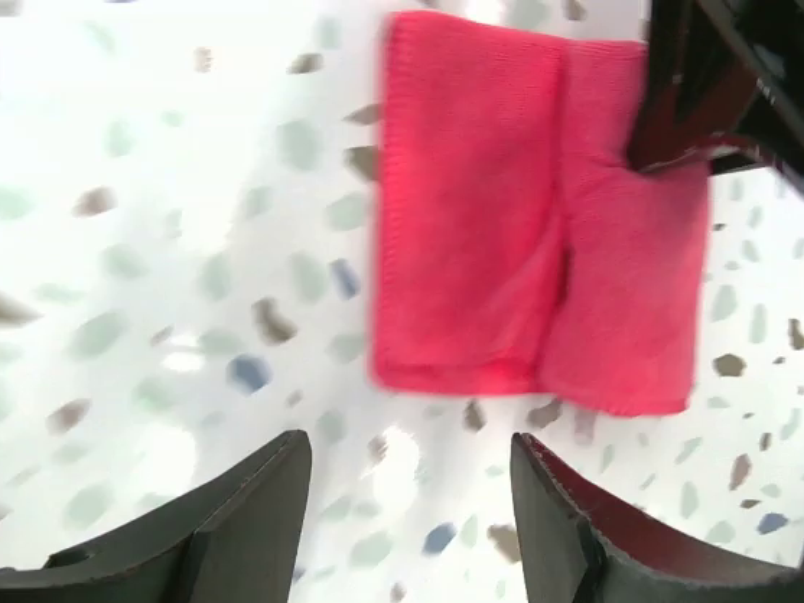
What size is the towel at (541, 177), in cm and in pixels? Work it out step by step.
True size ≈ 15.2 cm
Opposite edges: (520, 394), (555, 37)
Apparent size = √((555 − 520)² + (394 − 37)²) = 359 px
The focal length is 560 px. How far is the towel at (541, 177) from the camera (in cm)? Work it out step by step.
Depth = focal length × true size / apparent size = 560 × 15.2 / 359 = 23.7 cm
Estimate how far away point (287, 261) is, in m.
0.223
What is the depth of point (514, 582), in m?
0.275
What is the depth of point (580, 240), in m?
0.227
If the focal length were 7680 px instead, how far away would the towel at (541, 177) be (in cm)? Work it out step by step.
Depth = focal length × true size / apparent size = 7680 × 15.2 / 359 = 325.2 cm
